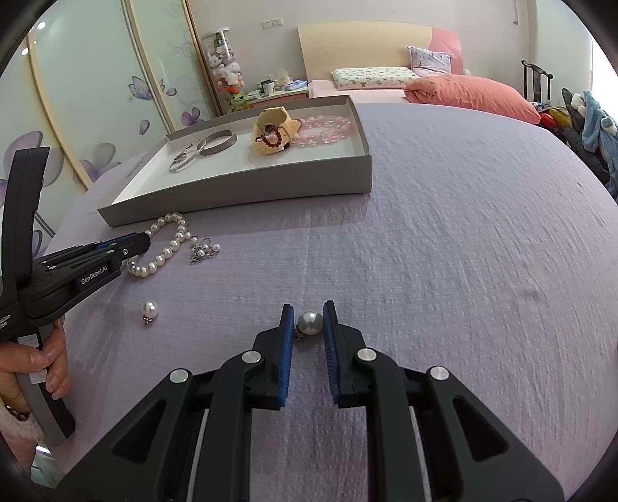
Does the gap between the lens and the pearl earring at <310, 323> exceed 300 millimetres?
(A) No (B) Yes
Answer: (A)
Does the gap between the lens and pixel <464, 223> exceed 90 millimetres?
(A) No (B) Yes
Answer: (B)
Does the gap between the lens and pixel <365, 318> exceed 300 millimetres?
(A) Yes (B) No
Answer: (B)
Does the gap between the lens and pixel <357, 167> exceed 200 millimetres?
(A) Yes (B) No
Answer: (B)
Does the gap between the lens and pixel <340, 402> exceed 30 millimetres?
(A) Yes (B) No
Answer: (A)
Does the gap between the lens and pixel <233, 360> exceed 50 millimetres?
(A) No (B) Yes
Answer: (B)
